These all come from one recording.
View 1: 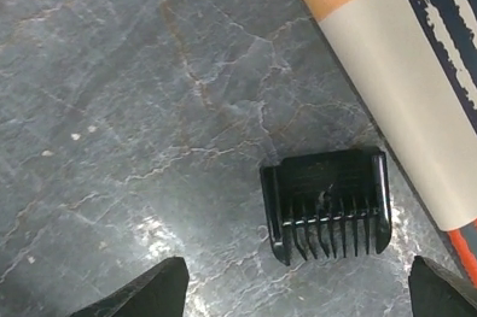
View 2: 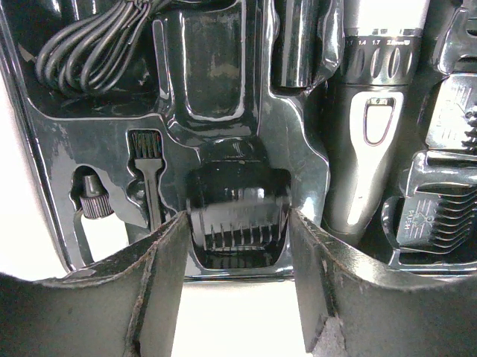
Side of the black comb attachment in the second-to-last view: right.
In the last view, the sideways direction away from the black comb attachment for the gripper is left.
